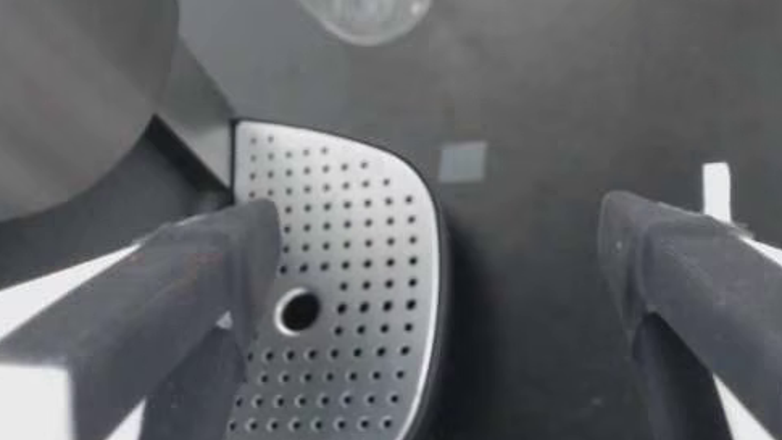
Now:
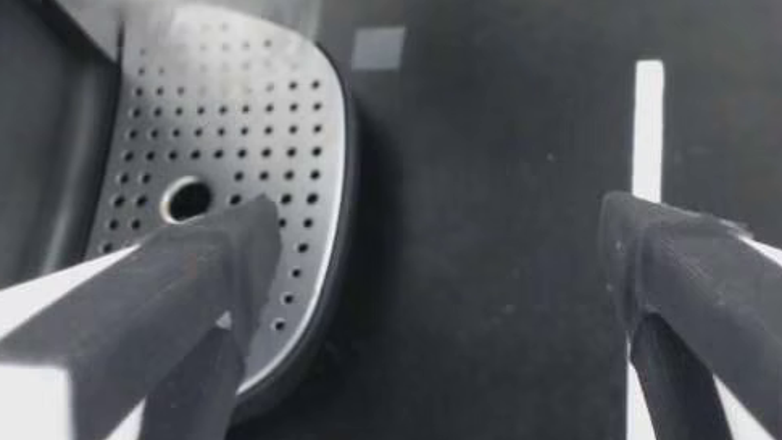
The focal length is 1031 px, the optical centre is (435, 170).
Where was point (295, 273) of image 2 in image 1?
[399, 374]
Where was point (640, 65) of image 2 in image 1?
[707, 167]
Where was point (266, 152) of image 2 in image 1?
[367, 263]
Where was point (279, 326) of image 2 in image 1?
[387, 424]
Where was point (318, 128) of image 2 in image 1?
[413, 239]
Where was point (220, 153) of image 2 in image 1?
[325, 266]
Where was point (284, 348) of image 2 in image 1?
out of view
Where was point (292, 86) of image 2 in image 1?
[388, 201]
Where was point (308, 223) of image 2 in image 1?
[409, 326]
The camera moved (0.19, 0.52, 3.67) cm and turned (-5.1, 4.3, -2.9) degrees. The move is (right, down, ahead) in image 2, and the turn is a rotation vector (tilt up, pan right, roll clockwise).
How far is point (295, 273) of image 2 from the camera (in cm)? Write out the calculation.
Same point in image 1: (399, 374)
Lens distortion: small
Corrected for the turn = (399, 374) rotated by (5.1, -4.3, 2.9) degrees = (314, 277)
Disparity in x = 314 - 295 = 19 px
Pixels from centre = 314 - 435 = -121 px
Depth = (focal length * move right - pixels from centre * move ahead) / disparity = (1031 * 0.19 - (-121) * 3.67) / 19 = (195.89 - (-444.07)) / 19 = 639.96 / 19 = 33.7 cm
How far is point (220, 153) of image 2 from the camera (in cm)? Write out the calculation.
Same point in image 1: (325, 266)
Lens distortion: small
Corrected for the turn = (325, 266) rotated by (5.1, -4.3, 2.9) degrees = (244, 167)
Disparity in x = 244 - 220 = 24 px
Pixels from centre = 244 - 435 = -191 px
Depth = (focal length * move right - pixels from centre * move ahead) / disparity = (1031 * 0.19 - (-191) * 3.67) / 24 = (195.89 - (-700.97)) / 24 = 896.86 / 24 = 37.4 cm
